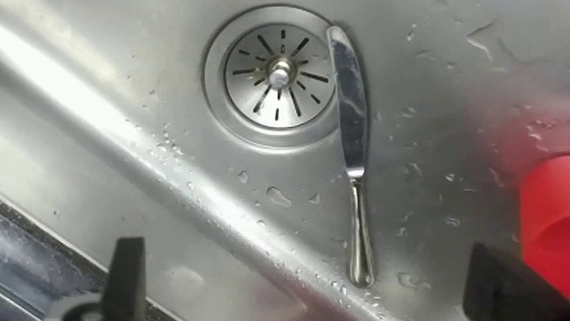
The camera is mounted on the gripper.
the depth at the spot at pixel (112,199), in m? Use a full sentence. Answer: The camera depth at the spot at pixel (112,199) is 0.431 m.
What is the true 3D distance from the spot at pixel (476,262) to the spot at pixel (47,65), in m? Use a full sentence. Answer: The actual distance between the spot at pixel (476,262) and the spot at pixel (47,65) is close to 0.376 m.
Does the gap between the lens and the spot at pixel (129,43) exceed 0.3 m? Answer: yes
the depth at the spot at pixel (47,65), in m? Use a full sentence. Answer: Measured from the camera, the spot at pixel (47,65) is 0.443 m away.
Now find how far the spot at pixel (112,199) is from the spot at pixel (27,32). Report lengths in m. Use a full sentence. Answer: The spot at pixel (112,199) lies at a distance from the spot at pixel (27,32) of about 0.144 m.
